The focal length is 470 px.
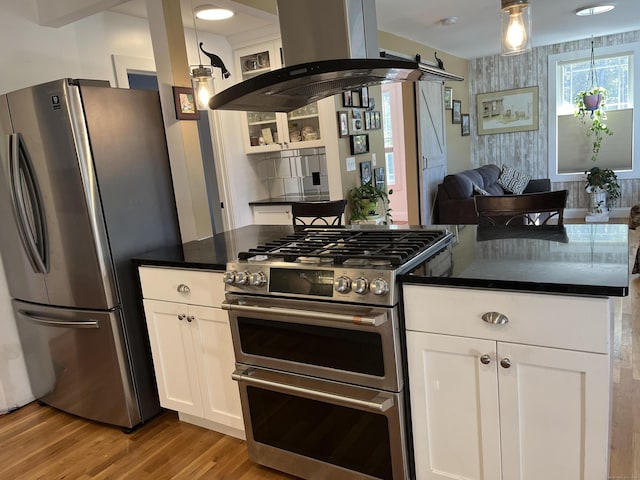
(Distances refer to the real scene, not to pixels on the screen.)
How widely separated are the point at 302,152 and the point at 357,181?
69cm

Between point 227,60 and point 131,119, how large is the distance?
2.32 meters

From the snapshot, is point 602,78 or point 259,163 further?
point 602,78

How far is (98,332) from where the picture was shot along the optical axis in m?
2.41

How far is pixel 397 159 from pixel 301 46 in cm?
577

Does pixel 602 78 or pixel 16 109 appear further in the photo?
pixel 602 78

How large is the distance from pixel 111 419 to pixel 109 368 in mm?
295

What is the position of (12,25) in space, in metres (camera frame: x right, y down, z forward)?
(-1.78, -1.24, 2.74)

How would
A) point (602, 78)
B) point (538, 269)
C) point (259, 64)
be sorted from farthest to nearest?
point (602, 78), point (259, 64), point (538, 269)

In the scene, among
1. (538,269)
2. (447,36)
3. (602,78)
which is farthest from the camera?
(602,78)

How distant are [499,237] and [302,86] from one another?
1.08 m

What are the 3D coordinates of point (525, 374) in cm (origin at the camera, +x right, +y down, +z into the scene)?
(64, 42, 146)

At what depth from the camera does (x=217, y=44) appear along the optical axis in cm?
435

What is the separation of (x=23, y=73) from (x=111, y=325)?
1637 mm

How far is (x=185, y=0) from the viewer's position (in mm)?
3230

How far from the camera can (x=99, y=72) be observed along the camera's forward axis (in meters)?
3.25

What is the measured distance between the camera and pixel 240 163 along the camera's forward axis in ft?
15.3

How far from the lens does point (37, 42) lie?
113 inches

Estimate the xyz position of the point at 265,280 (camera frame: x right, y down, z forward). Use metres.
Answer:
(-0.21, 0.16, 1.82)

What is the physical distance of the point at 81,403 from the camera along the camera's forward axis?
2580 mm

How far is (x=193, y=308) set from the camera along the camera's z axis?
7.23ft

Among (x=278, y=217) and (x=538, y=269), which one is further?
(x=278, y=217)

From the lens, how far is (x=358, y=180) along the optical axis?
4660mm
